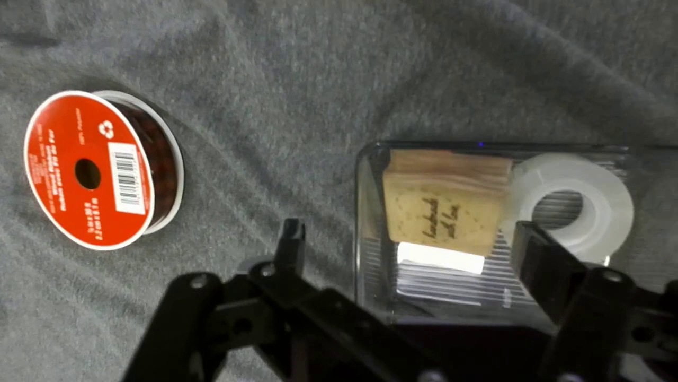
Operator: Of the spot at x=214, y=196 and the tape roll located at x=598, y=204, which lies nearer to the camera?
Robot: The nearer one is the tape roll located at x=598, y=204.
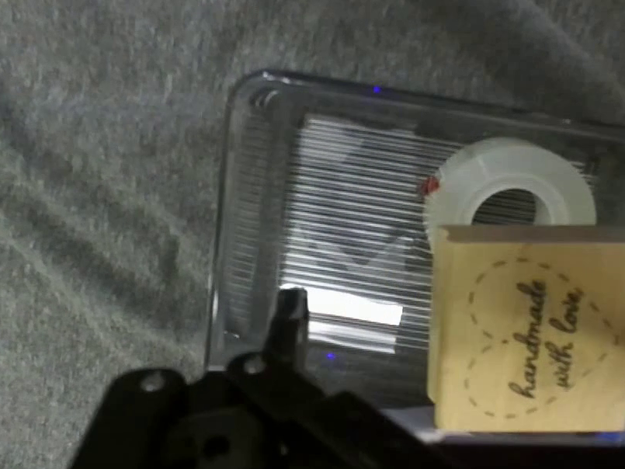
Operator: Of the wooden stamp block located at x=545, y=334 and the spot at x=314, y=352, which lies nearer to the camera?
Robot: The nearer one is the wooden stamp block located at x=545, y=334.
